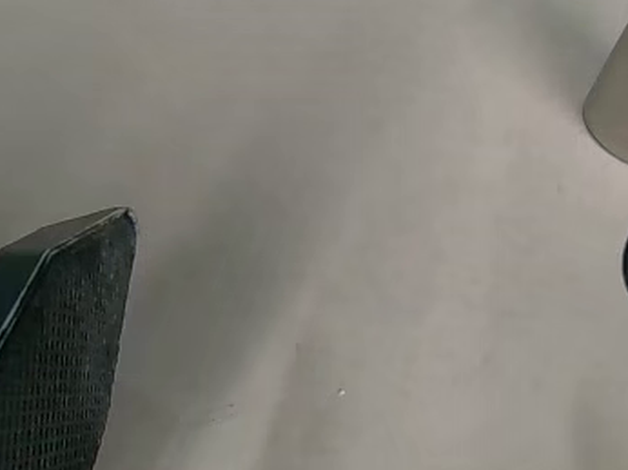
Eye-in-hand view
**What's the camera depth reading for the point at (409, 115)?
A: 10 in
B: 15 in**
A

**Camera-to-point at (77, 454) range?
A: 5 in
B: 3 in**
B

**So how far is the point at (9, 307) from the point at (265, 305)?
A: 3 in
B: 17 in
C: 9 in
D: 5 in**
D

**Tell me: the point at (9, 307) or the point at (238, 287), which is nearer the camera?
A: the point at (238, 287)
B: the point at (9, 307)**
B

**the point at (80, 352) further from lens than the point at (265, 305)
A: No
B: Yes**
A

**What depth does the camera see the point at (325, 115) at?
A: 10 in
B: 5 in**
A

